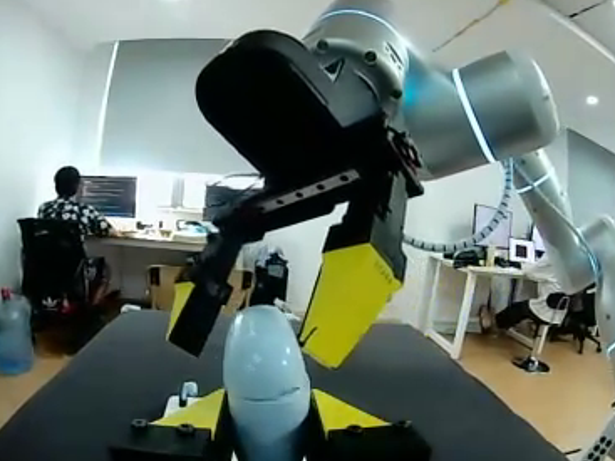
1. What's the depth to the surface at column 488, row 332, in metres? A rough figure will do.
2.95
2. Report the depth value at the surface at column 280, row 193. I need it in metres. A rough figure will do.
0.20
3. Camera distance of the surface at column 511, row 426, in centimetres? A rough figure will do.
37
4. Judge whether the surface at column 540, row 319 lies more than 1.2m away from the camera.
yes
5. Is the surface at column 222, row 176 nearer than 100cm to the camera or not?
no
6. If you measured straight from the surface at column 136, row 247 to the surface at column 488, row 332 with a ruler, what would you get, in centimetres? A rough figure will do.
325
